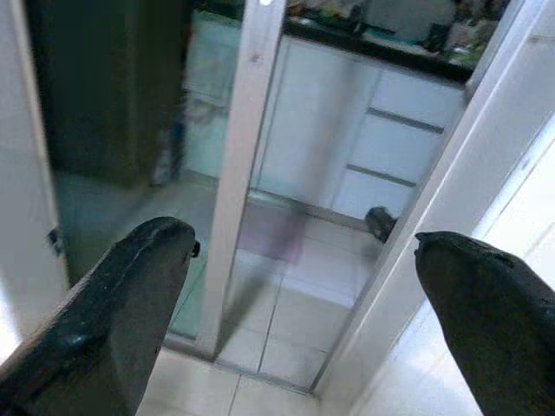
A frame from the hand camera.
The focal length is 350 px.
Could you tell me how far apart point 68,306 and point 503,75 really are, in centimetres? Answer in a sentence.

As the crow flies, point 68,306 to point 503,75 is 54.4 cm.

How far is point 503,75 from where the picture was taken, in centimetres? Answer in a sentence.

From the lens, point 503,75 is about 45.5 cm away.

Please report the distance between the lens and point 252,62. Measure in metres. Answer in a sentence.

Looking through the camera, point 252,62 is about 0.512 m away.

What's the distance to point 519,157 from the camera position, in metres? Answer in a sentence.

From where the picture was taken, point 519,157 is about 0.376 m away.

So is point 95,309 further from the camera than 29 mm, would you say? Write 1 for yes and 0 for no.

1

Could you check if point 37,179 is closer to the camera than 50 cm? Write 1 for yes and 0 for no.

0

